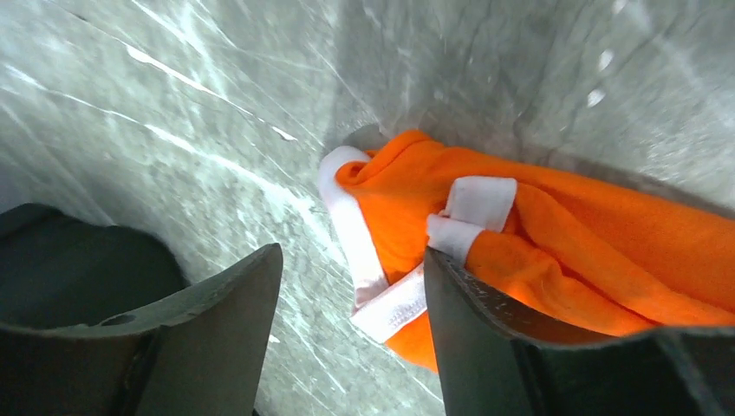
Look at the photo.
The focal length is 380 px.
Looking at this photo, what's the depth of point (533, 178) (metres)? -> In camera coordinates, point (533, 178) has a depth of 0.116 metres.
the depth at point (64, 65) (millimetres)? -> From the lens, point (64, 65) is about 199 millimetres away.
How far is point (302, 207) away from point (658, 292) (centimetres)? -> A string stretched from point (302, 207) to point (658, 292) would measure 14.3 centimetres.
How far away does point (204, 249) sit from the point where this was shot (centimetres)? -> In this image, the depth of point (204, 249) is roughly 25.0 centimetres.
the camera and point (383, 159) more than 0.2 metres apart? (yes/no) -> no
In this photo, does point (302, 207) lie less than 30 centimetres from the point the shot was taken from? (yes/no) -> yes
